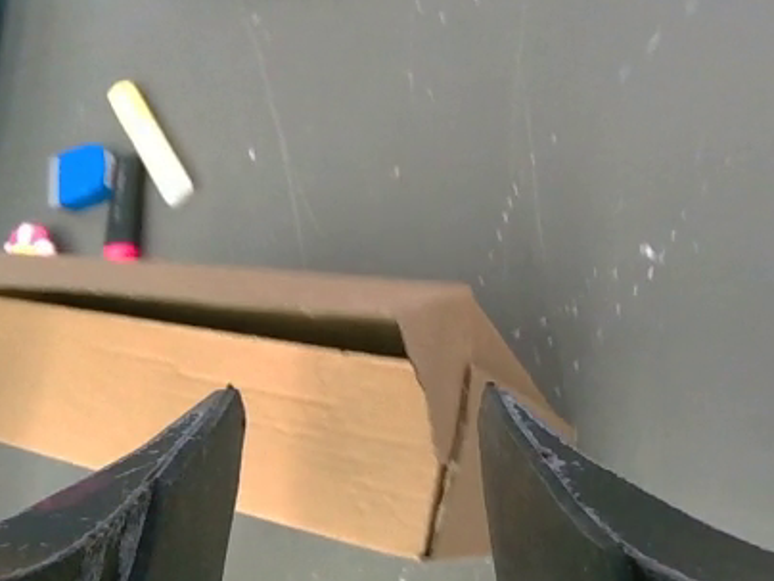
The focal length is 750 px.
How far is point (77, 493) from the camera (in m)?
0.093
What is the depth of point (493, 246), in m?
0.430
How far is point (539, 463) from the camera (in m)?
0.105
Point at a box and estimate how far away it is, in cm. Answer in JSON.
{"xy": [62, 357], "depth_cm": 30.3}
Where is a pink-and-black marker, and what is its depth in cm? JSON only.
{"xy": [121, 246], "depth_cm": 53.2}
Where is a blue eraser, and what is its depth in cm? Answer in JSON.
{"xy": [79, 181], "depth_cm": 55.9}
